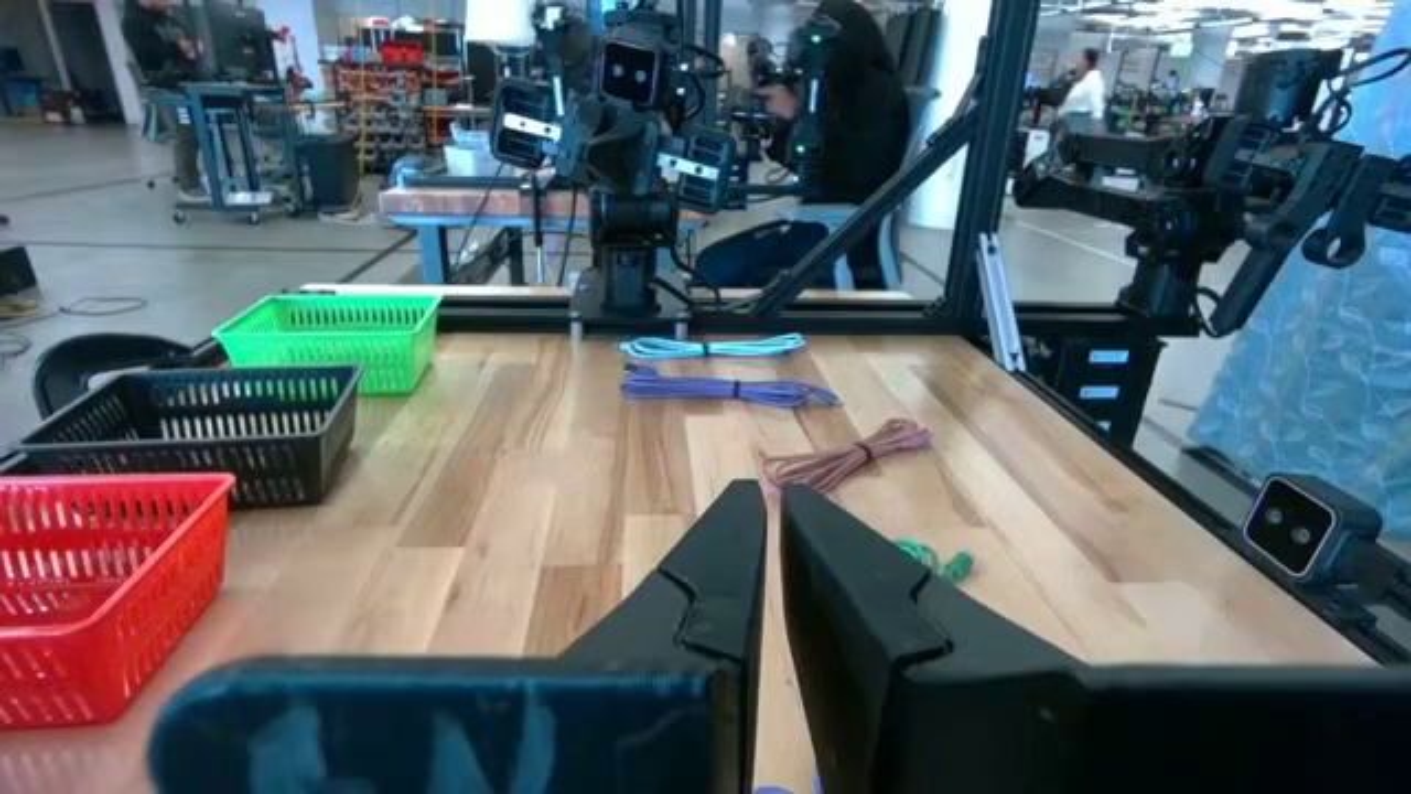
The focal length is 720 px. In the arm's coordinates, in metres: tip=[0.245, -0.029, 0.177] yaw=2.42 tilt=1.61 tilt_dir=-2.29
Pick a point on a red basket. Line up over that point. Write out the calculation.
Red basket: at (111, 539)
Going straight down, the gripper lands: below the image
Offset right in the image ≈ -0.300 m
Offset up in the image ≈ 0.209 m
Image right, in the arm's axes = (cos(yaw), sin(yaw)) = (cos(2.42), sin(2.42)) = (-0.751, 0.661)
Image up, in the arm's axes = (-sin(yaw), cos(yaw)) = (-0.661, -0.751)
Move = offset right × image right + offset up × image up = -0.300 × (-0.751, 0.661) + 0.209 × (-0.661, -0.751) = (0.087, -0.355) m
Goal = tip + move = (0.245, -0.029) + (0.087, -0.355) = (0.332, -0.384) m
Length of the move = √(0.087² + (-0.355)²) = 0.366 m
Already lined up (within 0.02 m)? 0.366 ≥ 0.02, so no
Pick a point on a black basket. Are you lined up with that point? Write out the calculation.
Black basket: at (272, 442)
Going straight down, the gripper lands: below the image
Offset right in the image ≈ -0.258 m
Offset up in the image ≈ 0.279 m
Image right, in the arm's axes = (cos(yaw), sin(yaw)) = (cos(2.42), sin(2.42)) = (-0.751, 0.661)
Image up, in the arm's axes = (-sin(yaw), cos(yaw)) = (-0.661, -0.751)
Move = offset right × image right + offset up × image up = -0.258 × (-0.751, 0.661) + 0.279 × (-0.661, -0.751) = (0.009, -0.380) m
Goal = tip + move = (0.245, -0.029) + (0.009, -0.380) = (0.254, -0.409) m
Length of the move = √(0.009² + (-0.380)²) = 0.380 m
Lined up (within 0.02 m)? 0.380 ≥ 0.02, so no
